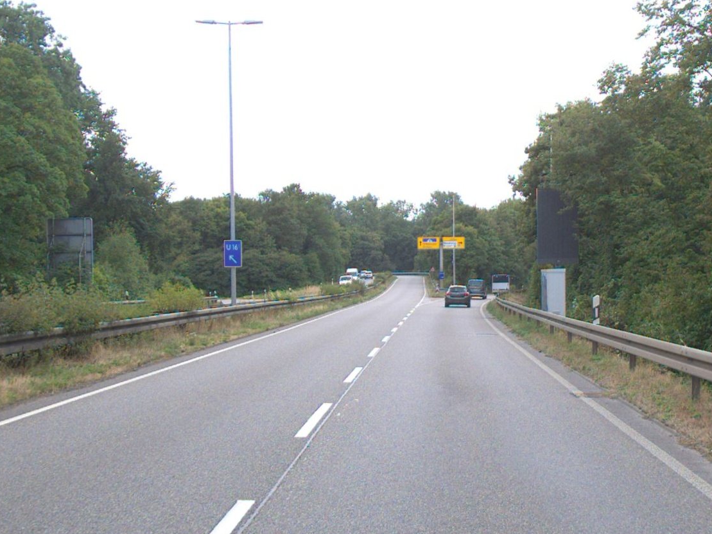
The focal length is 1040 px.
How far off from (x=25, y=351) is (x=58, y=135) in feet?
129

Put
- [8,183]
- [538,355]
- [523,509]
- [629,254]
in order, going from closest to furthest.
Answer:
[523,509] < [538,355] < [629,254] < [8,183]

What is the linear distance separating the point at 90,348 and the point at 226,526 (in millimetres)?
13489

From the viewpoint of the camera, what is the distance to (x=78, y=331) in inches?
732

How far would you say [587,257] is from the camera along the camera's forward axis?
46.8 meters

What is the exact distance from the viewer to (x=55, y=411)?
41.0 ft

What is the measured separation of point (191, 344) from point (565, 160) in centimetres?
1891

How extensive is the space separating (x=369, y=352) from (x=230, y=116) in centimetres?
1618

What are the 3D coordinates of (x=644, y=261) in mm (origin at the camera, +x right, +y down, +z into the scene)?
(9076, -172, 31942)

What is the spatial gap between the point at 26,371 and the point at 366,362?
6331 millimetres

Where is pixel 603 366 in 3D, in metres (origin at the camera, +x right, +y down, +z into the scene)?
(4.22, 1.61, 17.38)

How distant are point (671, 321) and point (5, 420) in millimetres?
18071

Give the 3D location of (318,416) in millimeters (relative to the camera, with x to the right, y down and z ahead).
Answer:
(-419, 1629, 11920)

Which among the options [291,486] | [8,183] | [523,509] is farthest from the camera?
[8,183]

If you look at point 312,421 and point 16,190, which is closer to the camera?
point 312,421

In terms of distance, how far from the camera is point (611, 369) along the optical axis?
16740 mm

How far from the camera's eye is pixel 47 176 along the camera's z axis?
5103 centimetres

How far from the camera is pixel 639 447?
9.50m

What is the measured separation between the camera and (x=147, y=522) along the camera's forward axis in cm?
670

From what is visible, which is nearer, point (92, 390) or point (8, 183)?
point (92, 390)

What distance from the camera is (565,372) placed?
17934 millimetres

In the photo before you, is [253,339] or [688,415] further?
[253,339]

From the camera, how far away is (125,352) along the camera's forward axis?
2087 centimetres
